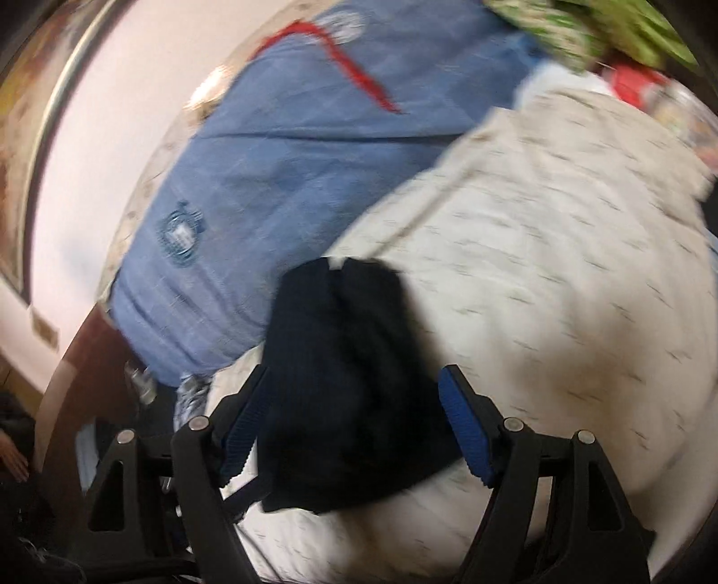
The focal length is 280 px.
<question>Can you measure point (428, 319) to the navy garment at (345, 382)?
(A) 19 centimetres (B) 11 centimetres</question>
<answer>(B) 11 centimetres</answer>
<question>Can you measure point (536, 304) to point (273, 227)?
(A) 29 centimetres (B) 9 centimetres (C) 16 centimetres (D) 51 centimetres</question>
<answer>(D) 51 centimetres</answer>
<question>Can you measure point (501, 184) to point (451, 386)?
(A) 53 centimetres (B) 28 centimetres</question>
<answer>(B) 28 centimetres</answer>
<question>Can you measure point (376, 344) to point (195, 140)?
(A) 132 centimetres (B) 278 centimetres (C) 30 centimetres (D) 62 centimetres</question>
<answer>(D) 62 centimetres</answer>
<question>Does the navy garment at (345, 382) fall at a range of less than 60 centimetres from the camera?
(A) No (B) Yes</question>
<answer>(B) Yes</answer>
